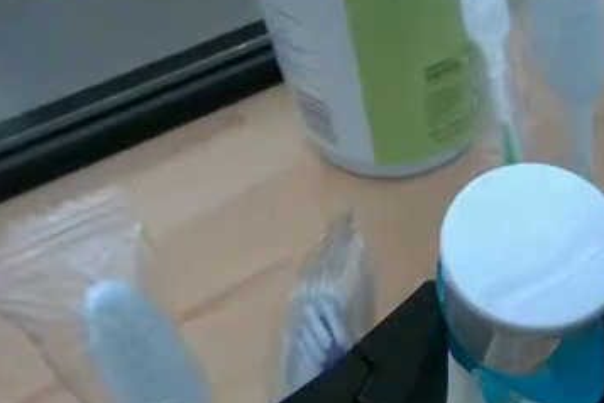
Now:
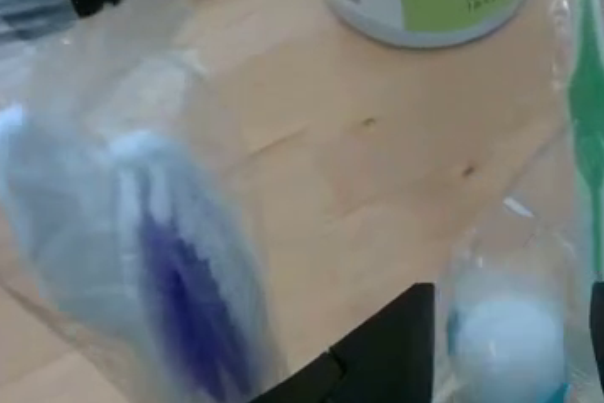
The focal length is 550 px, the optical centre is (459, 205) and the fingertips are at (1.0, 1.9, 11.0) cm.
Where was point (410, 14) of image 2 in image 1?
[379, 152]
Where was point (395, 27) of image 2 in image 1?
[367, 162]
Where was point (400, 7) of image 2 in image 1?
[371, 147]
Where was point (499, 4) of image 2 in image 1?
[457, 138]
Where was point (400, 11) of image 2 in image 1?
[371, 150]
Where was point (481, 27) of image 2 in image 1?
[442, 158]
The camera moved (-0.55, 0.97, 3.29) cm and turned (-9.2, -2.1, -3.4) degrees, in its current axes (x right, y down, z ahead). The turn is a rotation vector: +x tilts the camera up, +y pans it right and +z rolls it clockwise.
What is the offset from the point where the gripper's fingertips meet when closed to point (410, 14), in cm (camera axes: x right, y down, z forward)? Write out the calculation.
Match in image 1: (379, 152)
Lens distortion: small
Without the rotation = (379, 152) rotated by (9.2, 2.1, 3.4) degrees = (403, 57)
Parallax in y = 57 - 14 = 43 px
Pixels from centre = 57 - 205 = -148 px
Depth = (focal length * move down - pixels from centre * move ahead) / parallax = (550 * 0.97 - (-148) * 3.29) / 43 = (533.5 - (-486.92)) / 43 = 1020.42 / 43 = 23.7 cm
Right of the camera = (x - centre x) * depth / focal length = (410 - 459) * 23.7 / 550 = -2.1 cm
Down from the camera = (y - centre y) * depth / focal length = (14 - 205) * 23.7 / 550 = -8.2 cm
From the fingertips = (right, down, depth) - fingertips = (-2.1, -8.2, 23.7) - (1.0, 1.9, 11.0) = (-3.1, -10.1, 12.7) cm
Is that point where the fingertips would close? no
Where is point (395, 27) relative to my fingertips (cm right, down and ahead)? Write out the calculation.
Match in image 1: (367, 162)
Lens distortion: small
Without the rotation = (367, 162) rotated by (9.2, 2.1, 3.4) degrees = (391, 67)
Parallax in y = 67 - 27 = 40 px
Pixels from centre = 67 - 205 = -138 px
Depth = (focal length * move down - pixels from centre * move ahead) / parallax = (550 * 0.97 - (-138) * 3.29) / 40 = (533.5 - (-454.02)) / 40 = 987.52 / 40 = 24.7 cm
Right of the camera = (x - centre x) * depth / focal length = (395 - 459) * 24.7 / 550 = -2.9 cm
Down from the camera = (y - centre y) * depth / focal length = (27 - 205) * 24.7 / 550 = -8.0 cm
From the fingertips = (right, down, depth) - fingertips = (-2.9, -8.0, 24.7) - (1.0, 1.9, 11.0) = (-3.9, -9.9, 13.7) cm
Is that point where the fingertips would close? no
